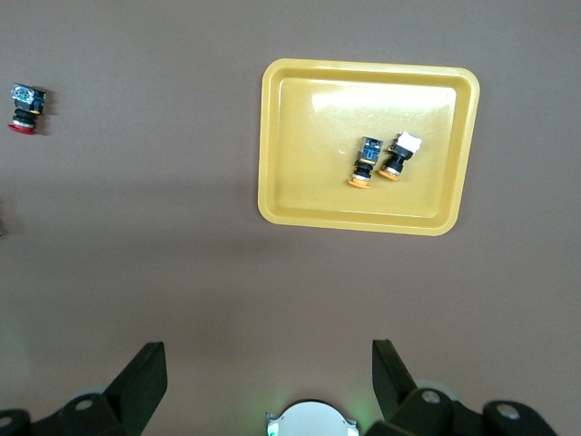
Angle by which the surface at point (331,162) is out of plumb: 90 degrees
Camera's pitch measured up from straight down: 15 degrees
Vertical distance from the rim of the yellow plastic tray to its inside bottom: 2.3 cm
